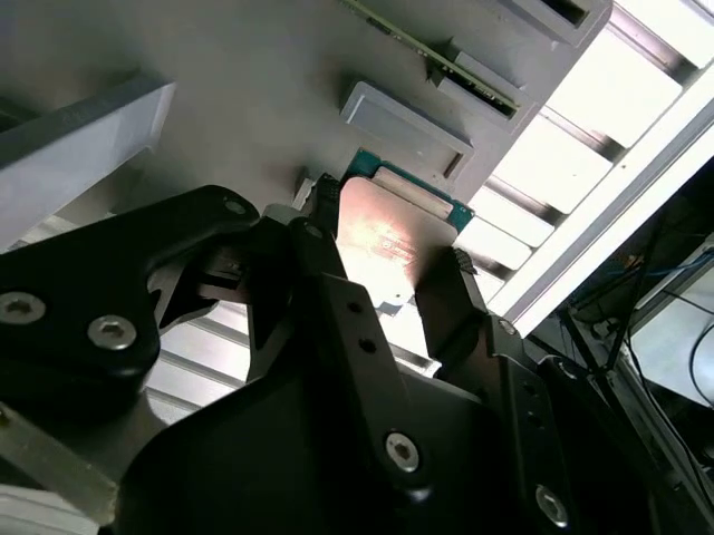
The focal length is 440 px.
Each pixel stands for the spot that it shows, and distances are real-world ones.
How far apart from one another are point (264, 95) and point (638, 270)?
1.14 meters

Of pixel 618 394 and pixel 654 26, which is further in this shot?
pixel 618 394

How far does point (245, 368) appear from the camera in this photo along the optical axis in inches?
11.39

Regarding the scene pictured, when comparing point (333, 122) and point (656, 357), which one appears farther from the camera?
point (656, 357)

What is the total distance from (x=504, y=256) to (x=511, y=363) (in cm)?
15.1

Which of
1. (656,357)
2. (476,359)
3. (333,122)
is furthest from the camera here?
(656,357)

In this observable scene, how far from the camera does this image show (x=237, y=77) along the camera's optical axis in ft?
0.61

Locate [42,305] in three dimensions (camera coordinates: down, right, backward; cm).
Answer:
(0.6, -4.5, -6.3)

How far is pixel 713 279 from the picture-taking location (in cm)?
107.4

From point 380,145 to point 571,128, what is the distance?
8.9 cm

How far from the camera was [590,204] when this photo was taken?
220 mm

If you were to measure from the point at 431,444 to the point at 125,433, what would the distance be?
4.5 cm

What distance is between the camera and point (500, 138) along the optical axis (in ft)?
0.64

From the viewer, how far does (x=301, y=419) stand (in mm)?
69

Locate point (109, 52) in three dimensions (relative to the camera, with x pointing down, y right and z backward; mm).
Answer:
(-88, -102, -182)

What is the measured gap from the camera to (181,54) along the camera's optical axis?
18.1 cm

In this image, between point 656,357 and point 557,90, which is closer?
point 557,90

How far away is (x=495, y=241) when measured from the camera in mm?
234

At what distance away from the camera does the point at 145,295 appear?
7.4cm

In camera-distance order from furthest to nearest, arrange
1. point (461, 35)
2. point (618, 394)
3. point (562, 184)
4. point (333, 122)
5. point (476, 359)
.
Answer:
point (618, 394), point (562, 184), point (333, 122), point (461, 35), point (476, 359)

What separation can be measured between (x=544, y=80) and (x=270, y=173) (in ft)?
0.41

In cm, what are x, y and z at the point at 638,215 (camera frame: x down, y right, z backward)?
(-2.5, 14.4, -22.2)

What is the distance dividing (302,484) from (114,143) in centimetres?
14.9
